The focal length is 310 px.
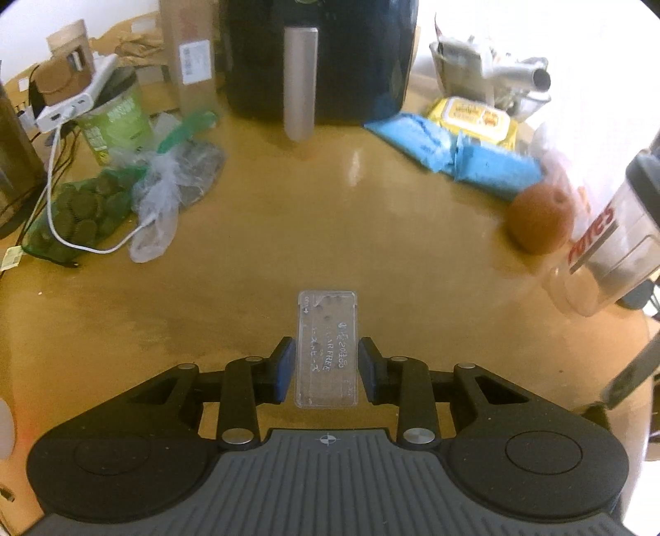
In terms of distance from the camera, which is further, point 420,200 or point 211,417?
point 420,200

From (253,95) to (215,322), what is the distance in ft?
0.949

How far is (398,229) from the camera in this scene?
288mm

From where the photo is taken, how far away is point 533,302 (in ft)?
0.838

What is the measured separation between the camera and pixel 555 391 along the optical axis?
20.9 cm

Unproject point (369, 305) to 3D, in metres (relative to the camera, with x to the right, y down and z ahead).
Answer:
(0.034, 0.024, 0.247)

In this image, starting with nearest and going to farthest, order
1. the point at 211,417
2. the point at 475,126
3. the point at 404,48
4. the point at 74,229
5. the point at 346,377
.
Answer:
the point at 346,377 → the point at 211,417 → the point at 74,229 → the point at 404,48 → the point at 475,126

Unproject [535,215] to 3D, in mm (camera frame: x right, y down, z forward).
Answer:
(207, -60, 251)

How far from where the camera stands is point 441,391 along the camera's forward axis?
0.306ft

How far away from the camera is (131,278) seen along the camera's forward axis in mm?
245

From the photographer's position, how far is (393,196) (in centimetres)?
31.1

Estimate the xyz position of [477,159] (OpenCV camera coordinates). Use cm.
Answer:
(17.4, -13.5, 30.8)

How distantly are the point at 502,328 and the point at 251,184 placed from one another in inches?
11.31

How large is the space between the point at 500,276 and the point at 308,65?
0.915 feet

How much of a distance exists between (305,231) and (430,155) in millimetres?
178

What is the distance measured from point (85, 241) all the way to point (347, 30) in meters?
0.357

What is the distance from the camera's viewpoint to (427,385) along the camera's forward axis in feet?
0.281

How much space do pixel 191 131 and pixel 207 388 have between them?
0.342 m

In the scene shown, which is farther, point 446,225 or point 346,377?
point 446,225

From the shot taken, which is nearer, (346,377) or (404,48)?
(346,377)

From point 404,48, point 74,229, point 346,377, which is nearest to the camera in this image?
point 346,377

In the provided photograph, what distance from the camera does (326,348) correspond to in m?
0.160

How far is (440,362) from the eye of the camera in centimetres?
22.4
